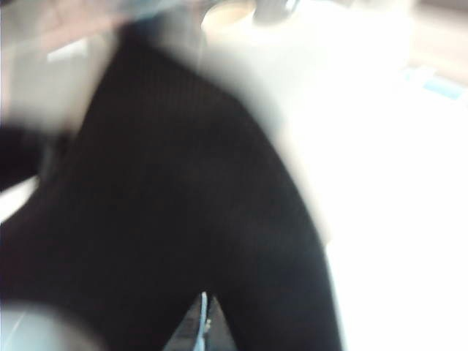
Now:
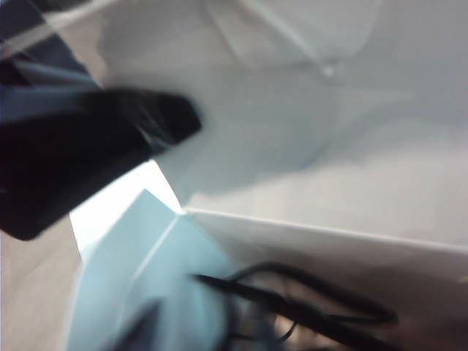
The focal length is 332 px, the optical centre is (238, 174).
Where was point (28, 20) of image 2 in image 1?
out of view
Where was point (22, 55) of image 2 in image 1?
out of view
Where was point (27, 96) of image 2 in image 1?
out of view
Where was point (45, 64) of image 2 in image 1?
out of view
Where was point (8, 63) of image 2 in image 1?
out of view
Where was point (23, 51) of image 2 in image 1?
out of view
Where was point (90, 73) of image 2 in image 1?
out of view
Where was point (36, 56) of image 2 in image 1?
out of view
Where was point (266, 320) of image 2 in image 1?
on the gripper
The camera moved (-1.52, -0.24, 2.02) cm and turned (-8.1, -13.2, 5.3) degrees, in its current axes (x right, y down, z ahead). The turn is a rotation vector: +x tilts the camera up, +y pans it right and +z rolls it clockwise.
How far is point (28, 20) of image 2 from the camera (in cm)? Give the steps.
Match in image 1: out of view, so can't triangulate
Depth ≈ 10.9 cm
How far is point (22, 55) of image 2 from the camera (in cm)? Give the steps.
Match in image 1: out of view, so can't triangulate
Depth ≈ 10.1 cm
